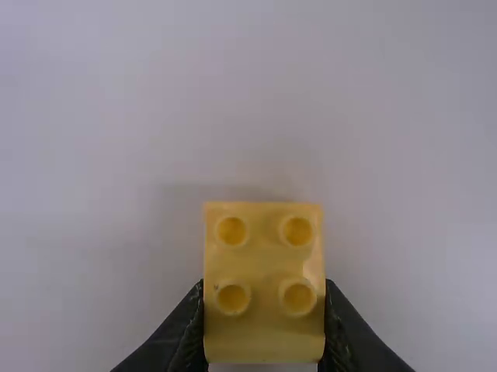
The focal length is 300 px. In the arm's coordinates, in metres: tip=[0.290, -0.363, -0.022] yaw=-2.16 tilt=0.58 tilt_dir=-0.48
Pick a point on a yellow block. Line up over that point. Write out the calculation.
Yellow block: pixel (265, 263)
Going straight down, the gripper lands at: (256, 298)
Offset right in the image ~ 0.003 m
Offset up in the image ~ 0.013 m
Image right, in the arm's axes = (cos(yaw), sin(yaw)) = (cos(-2.16), sin(-2.16)) = (-0.556, -0.831)
Image up, in the arm's axes = (-sin(yaw), cos(yaw)) = (0.831, -0.556)
Move = offset right * image right + offset up * image up = 0.003 * (-0.556, -0.831) + 0.013 * (0.831, -0.556) = (0.009, -0.010) m
Target = tip + move = (0.290, -0.363) + (0.009, -0.010) = (0.299, -0.373) m
Length of the move = sqrt(0.009**2 + (-0.010)**2) = 0.013 m
Lined up before moving (within 0.02 m)? 0.013 < 0.02, so yes
